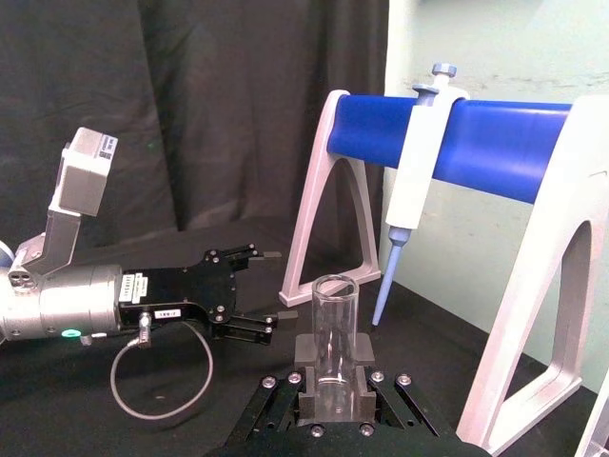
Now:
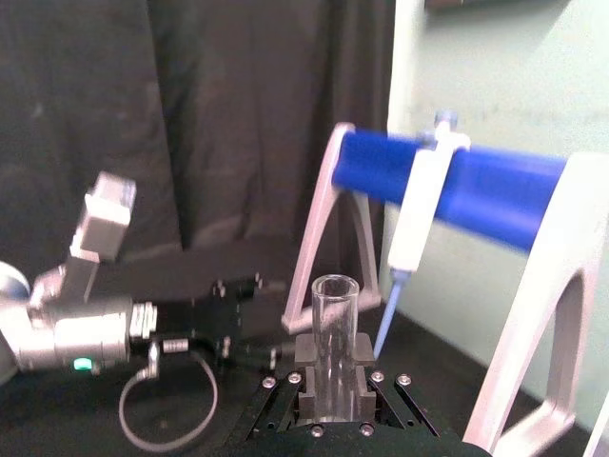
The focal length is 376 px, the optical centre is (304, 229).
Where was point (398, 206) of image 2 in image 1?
[395, 167]
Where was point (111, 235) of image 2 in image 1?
[91, 188]
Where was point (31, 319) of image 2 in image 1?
[15, 287]
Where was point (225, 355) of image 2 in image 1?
[218, 321]
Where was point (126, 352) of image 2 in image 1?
[115, 321]
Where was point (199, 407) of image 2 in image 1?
[194, 380]
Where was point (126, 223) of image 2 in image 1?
[105, 174]
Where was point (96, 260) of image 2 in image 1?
[78, 220]
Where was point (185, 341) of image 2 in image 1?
[177, 311]
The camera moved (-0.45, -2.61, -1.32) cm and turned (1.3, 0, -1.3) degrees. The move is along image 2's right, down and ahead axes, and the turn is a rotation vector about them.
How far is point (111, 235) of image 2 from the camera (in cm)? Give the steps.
Same point in image 1: (91, 188)
Lens distortion: small
Corrected for the turn = (91, 188) rotated by (-1.3, 0, 1.3) degrees = (92, 192)
Shift in y = 192 − 235 = -43 px
Pixels from centre = 192 − 229 = -37 px
Depth = (focal length × move down − pixels from centre × move ahead) ÷ shift = (376 × (-2.61) − (-37) × (-1.32)) ÷ (-43) = (-981.36 − 48.84) ÷ (-43) = -1030.2 ÷ (-43) = 24.0 cm
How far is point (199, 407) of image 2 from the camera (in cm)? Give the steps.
Same point in image 1: (194, 380)
Lens distortion: small
Corrected for the turn = (194, 380) rotated by (-1.3, 0, 1.3) degrees = (189, 387)
Shift in y = 387 − 407 = -20 px
Pixels from centre = 387 − 229 = 158 px
Depth = (focal length × move down − pixels from centre × move ahead) ÷ shift = (376 × (-2.61) − 158 × (-1.32)) ÷ (-20) = (-981.36 − (-208.56)) ÷ (-20) = -772.8 ÷ (-20) = 38.6 cm
